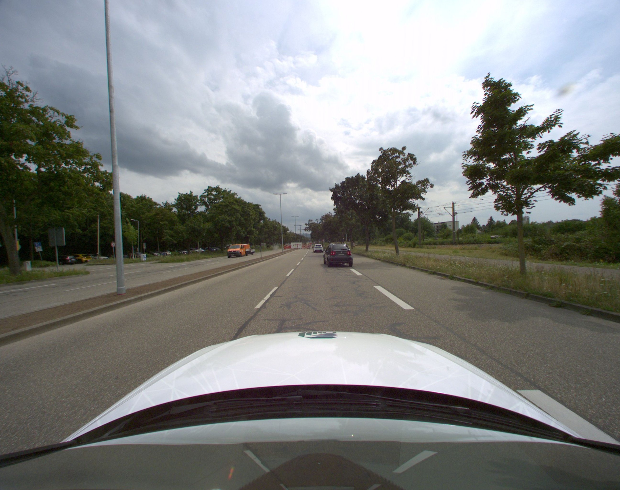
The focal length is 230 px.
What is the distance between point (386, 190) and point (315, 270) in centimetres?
1102

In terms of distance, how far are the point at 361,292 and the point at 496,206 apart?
617 centimetres

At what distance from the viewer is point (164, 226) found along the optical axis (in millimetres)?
40684

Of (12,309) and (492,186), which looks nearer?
(12,309)

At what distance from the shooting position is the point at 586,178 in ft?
19.8

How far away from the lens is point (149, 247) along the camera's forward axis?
6342 cm

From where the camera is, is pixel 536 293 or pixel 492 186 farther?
pixel 492 186

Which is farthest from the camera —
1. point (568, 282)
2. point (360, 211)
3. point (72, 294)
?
point (360, 211)

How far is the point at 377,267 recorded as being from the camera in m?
14.8

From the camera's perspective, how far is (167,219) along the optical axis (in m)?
41.4

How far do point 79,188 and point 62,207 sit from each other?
2116 mm

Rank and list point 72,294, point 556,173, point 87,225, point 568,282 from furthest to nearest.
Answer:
point 87,225, point 72,294, point 556,173, point 568,282

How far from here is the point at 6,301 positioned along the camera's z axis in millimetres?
7493

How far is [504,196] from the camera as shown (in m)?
8.21

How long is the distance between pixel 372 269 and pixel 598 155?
956cm

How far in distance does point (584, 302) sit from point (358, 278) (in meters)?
6.44

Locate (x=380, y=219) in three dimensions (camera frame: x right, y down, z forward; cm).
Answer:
(908, -333, 3177)

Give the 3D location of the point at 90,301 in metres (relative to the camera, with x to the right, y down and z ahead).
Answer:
(-5.62, 1.44, 5.84)

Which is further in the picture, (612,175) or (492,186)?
(492,186)

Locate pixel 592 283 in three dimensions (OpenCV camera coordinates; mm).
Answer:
(6835, 975, 5700)

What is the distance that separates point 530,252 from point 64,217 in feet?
187

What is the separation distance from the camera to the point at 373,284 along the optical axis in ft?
28.2

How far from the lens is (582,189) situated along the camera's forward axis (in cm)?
708
